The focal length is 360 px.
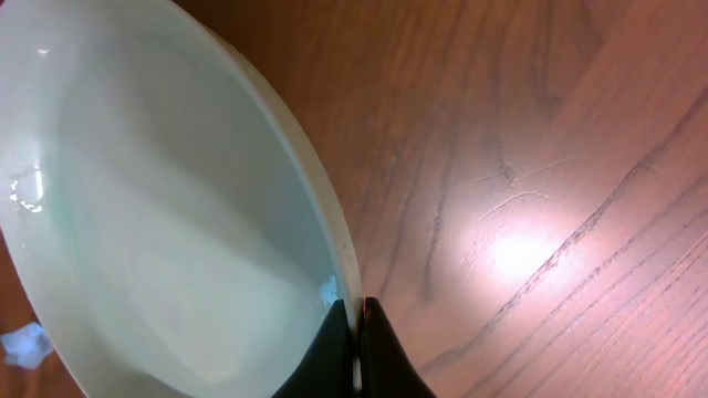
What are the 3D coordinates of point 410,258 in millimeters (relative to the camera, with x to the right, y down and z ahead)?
(29, 29, 174)

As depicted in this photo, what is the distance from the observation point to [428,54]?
14.5 cm

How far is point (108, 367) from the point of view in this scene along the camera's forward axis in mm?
160

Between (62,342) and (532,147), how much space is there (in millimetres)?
225

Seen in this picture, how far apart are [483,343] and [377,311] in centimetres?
13.0

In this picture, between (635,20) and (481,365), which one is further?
(481,365)

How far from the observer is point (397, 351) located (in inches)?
2.62

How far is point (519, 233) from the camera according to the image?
16.7 centimetres

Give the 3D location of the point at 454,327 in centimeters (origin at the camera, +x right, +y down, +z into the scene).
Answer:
(5.3, 6.7, 18.5)

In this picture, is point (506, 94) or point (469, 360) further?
point (469, 360)

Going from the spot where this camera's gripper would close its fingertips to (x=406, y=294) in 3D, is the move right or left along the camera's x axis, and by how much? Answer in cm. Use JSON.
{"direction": "right", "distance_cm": 2.8}

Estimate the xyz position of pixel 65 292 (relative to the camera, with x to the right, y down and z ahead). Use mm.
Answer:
(-124, 41, 155)

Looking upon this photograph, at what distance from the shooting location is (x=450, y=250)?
17.1cm

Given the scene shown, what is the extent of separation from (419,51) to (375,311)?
0.11 m

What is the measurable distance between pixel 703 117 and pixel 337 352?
0.18 m

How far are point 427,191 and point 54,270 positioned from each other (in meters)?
0.17

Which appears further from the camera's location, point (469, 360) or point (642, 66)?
point (469, 360)

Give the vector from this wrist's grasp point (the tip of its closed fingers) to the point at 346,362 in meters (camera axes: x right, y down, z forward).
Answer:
(-0.001, -0.004, -0.027)

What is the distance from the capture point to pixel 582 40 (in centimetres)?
14.1

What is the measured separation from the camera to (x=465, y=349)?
0.619 feet

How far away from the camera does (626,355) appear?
0.18 m

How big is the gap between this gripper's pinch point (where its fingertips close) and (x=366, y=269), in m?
0.08

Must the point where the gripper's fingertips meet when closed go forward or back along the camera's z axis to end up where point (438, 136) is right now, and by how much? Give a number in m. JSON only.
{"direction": "forward", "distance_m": 0.060}

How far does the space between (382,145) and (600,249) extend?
0.11 metres

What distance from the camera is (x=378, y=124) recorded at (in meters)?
0.15
